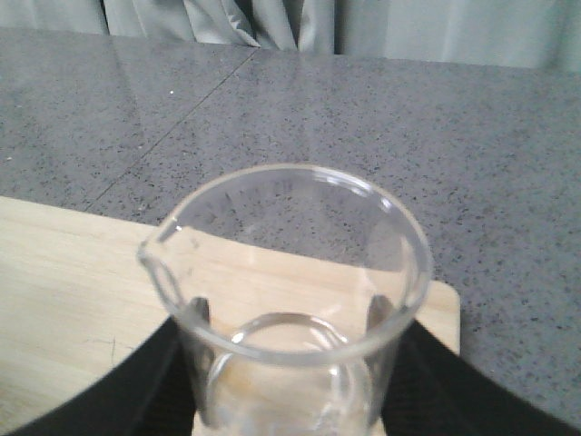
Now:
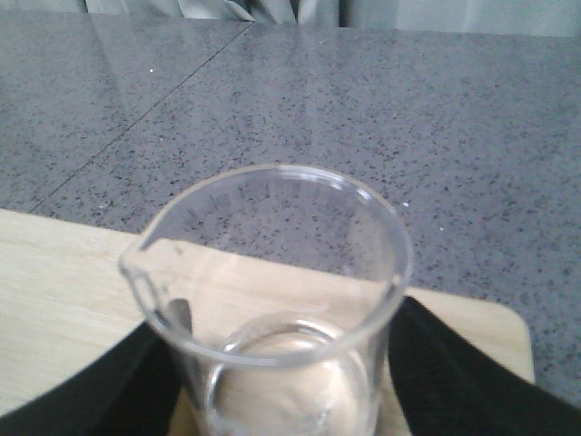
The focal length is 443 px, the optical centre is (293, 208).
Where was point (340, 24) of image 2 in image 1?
[335, 52]
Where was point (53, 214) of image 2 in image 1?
[101, 214]
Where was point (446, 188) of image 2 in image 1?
[414, 198]
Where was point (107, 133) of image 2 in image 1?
[139, 148]
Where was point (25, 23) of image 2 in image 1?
[54, 43]
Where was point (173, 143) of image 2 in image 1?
[194, 157]
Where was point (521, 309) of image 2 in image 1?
[462, 289]
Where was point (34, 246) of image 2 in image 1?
[98, 237]
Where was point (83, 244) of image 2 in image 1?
[135, 236]
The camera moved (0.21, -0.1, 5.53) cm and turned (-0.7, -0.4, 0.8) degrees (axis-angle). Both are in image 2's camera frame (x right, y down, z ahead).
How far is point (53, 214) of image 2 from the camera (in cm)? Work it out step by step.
Match in image 1: (101, 214)
Lens distortion: small
With the camera's turn undone = (101, 214) rotated by (0.7, 0.4, -0.8) degrees = (105, 211)
Shift in x = 105 − 53 = 52 px
Pixels from centre = 105 − 293 = -188 px
Depth = (focal length × move right − pixels from centre × move ahead) / shift = (443 × 0.21 − (-188) × 5.53) / 52 = (93.03 − (-1039.64)) / 52 = 1132.67 / 52 = 21.8 cm
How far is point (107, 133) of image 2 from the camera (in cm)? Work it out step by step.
Match in image 1: (139, 148)
Lens distortion: small
With the camera's turn undone = (139, 148) rotated by (0.7, 0.4, -0.8) degrees = (141, 145)
Shift in x = 141 − 107 = 34 px
Pixels from centre = 141 − 293 = -152 px
Depth = (focal length × move right − pixels from centre × move ahead) / shift = (443 × 0.21 − (-152) × 5.53) / 34 = (93.03 − (-840.56)) / 34 = 933.59 / 34 = 27.5 cm
